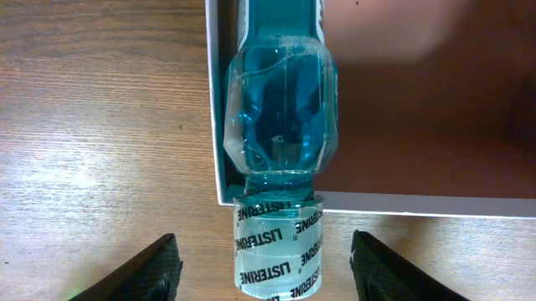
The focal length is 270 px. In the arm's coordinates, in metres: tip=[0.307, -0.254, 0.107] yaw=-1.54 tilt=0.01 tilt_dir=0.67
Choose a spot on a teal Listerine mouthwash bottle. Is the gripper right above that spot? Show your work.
Teal Listerine mouthwash bottle: at (280, 117)
Where the gripper would land: (265, 247)
Error right in the image ≈ 0.004 m
Error up in the image ≈ 0.045 m
Image right, in the arm's axes = (cos(yaw), sin(yaw)) = (cos(-1.54), sin(-1.54)) = (0.031, -1.000)
Image up, in the arm's axes = (-sin(yaw), cos(yaw)) = (1.000, 0.031)
Move = error right × image right + error up × image up = 0.004 × (0.031, -1.000) + 0.045 × (1.000, 0.031) = (0.045, -0.003) m
Target = tip + move = (0.307, -0.254) + (0.045, -0.003) = (0.352, -0.257) m
Distance to move = √(0.045² + (-0.003)²) = 0.045 m
Lined up (within 0.02 m)? 0.045 ≥ 0.02, so no
